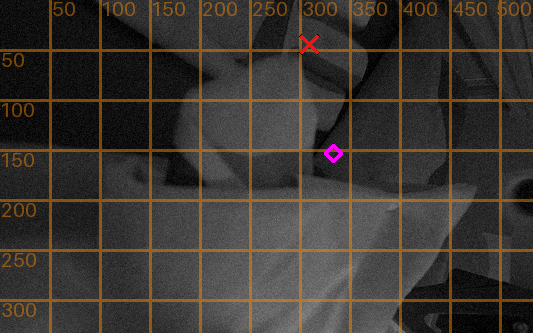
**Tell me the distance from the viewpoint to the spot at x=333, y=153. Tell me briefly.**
It's roughly 25 centimetres from the lens.

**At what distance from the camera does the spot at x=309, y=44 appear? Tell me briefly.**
About 20 centimetres.

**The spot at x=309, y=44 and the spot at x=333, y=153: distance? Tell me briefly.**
They're about 9 centimetres apart.

